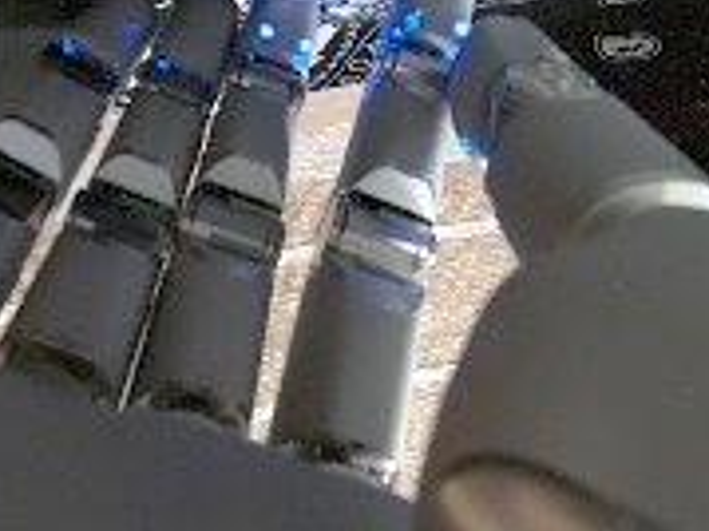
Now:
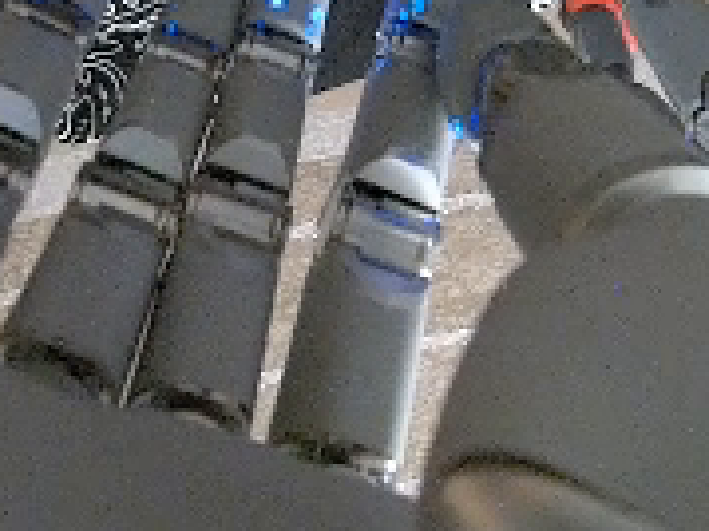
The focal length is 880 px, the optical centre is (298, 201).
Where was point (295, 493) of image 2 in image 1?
on the gripper
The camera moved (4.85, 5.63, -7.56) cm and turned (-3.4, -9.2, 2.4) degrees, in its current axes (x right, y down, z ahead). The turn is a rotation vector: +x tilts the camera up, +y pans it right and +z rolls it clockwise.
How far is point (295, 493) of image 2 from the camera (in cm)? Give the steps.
In image 1: it moves with the camera, so can't triangulate
Depth ≈ 6.8 cm
